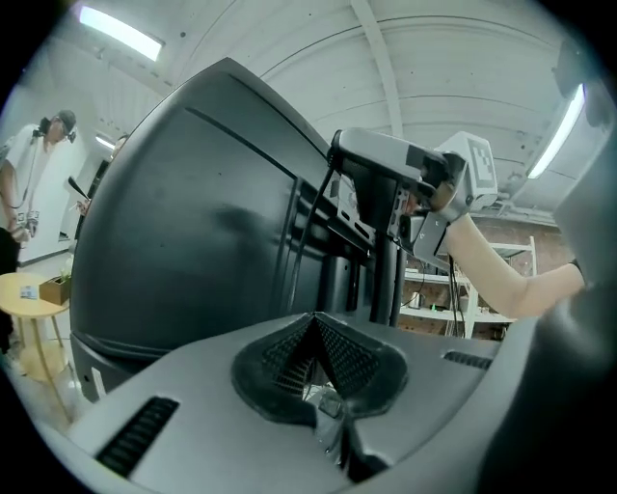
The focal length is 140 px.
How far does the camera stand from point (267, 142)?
235mm

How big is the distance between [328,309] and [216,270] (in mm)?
243

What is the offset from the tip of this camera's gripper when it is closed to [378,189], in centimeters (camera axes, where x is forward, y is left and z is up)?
(2.6, -6.2, 10.9)

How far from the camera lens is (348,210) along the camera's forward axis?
260mm

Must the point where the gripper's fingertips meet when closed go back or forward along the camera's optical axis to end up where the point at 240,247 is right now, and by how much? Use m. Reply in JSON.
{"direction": "forward", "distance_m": 0.089}

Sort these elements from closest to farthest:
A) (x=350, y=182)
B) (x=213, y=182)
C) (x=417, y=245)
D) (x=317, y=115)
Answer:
(x=417, y=245), (x=213, y=182), (x=350, y=182), (x=317, y=115)

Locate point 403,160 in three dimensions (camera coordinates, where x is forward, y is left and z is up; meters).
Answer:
(0.096, -0.075, 0.067)

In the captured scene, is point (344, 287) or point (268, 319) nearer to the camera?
point (268, 319)

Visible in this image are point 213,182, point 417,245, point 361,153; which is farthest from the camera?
point 213,182

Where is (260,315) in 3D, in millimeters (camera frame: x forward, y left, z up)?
(211, 78, -113)

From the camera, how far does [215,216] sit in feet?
0.571

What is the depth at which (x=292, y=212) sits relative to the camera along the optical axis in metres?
0.274

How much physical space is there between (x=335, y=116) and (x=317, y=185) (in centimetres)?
160.0

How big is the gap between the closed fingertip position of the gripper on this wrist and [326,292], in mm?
222

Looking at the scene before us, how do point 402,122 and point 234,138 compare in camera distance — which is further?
point 402,122

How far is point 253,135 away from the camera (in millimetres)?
213

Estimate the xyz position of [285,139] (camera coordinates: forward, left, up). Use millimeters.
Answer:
(268, 52, 223)

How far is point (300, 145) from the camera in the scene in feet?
0.985

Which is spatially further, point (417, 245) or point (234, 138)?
point (234, 138)

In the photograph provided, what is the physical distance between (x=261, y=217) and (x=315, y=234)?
0.135 metres

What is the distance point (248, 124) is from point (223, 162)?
0.097 m

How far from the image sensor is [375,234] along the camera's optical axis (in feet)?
1.219

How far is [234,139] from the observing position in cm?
19.0

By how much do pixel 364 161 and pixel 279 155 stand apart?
0.211m

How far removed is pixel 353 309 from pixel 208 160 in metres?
0.437

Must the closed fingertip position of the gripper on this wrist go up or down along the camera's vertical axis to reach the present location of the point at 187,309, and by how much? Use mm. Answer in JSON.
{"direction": "down", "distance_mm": 26}

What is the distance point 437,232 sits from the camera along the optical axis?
0.121 m
